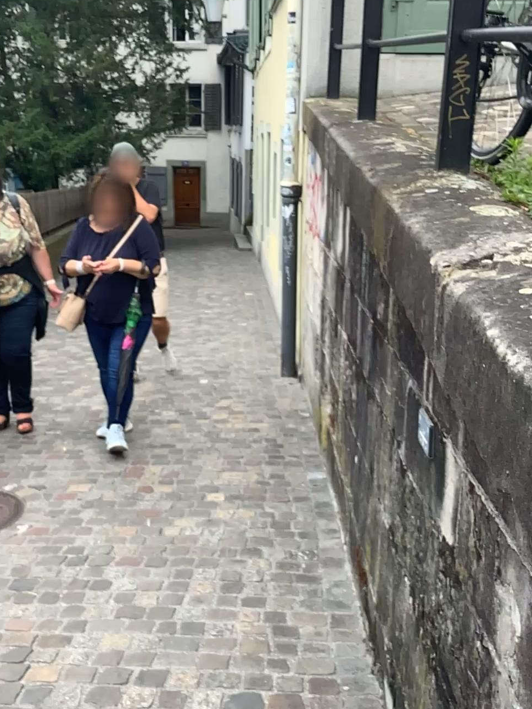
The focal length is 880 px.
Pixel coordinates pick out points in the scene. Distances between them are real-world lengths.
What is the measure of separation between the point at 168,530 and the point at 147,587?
53 centimetres

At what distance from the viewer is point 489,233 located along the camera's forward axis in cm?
149

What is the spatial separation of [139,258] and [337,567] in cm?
211

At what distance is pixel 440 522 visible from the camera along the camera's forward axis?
160 centimetres

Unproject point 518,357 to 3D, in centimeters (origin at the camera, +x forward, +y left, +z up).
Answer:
(103, -29, 0)

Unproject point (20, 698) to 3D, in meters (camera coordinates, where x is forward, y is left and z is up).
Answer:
(2.38, 0.69, -0.96)

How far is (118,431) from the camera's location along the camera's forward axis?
4574 millimetres

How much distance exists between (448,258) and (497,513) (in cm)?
40

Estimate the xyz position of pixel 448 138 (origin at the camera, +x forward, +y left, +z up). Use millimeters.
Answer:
(2160, -435, 513)

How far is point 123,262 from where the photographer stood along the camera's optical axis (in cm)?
458

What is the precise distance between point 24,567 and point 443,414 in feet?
7.83

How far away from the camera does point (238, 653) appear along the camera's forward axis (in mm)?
2625

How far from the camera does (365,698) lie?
238 centimetres

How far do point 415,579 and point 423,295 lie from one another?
679 mm

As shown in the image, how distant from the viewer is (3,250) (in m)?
4.68

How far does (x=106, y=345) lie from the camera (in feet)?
15.1

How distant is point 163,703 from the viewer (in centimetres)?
236
